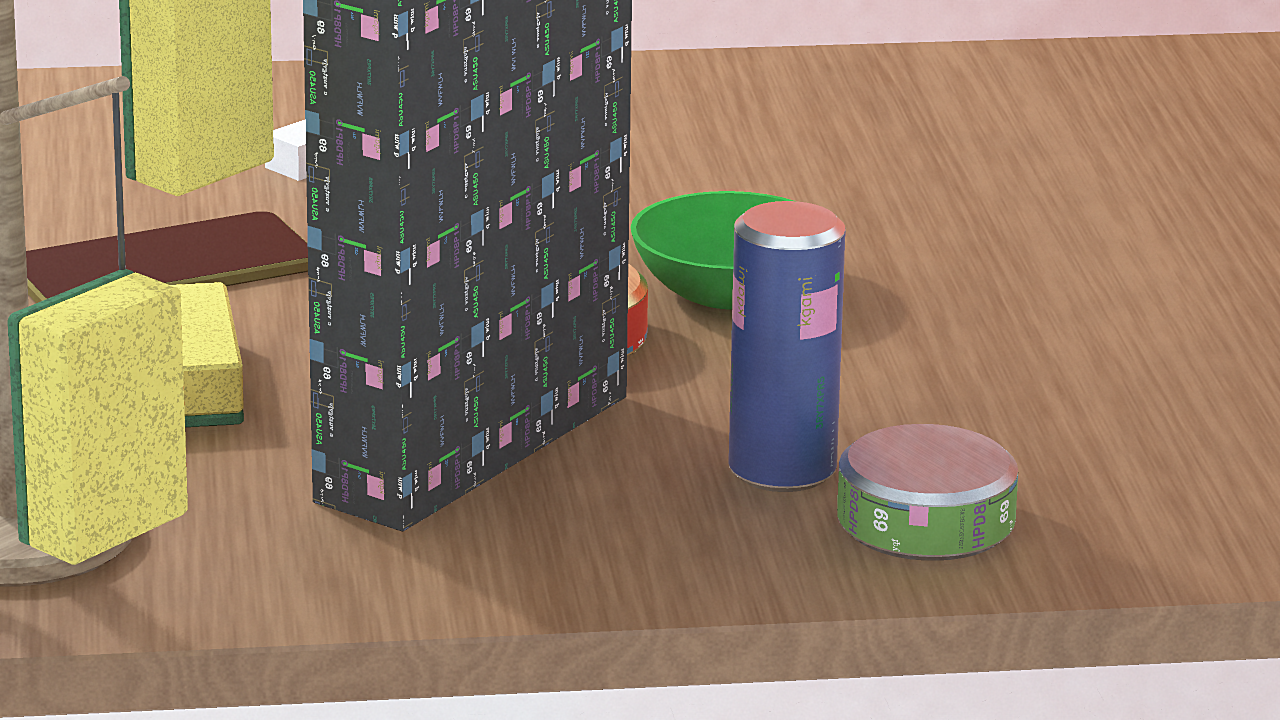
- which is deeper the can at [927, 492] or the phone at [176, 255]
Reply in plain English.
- It's the phone.
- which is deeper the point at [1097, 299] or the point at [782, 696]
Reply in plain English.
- It's the point at [782, 696].
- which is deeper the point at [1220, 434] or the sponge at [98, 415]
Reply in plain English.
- It's the point at [1220, 434].
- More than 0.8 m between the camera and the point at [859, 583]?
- Yep
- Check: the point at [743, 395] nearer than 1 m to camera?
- Nope
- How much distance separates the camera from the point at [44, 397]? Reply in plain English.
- The point at [44, 397] sits about 1.82 m away.
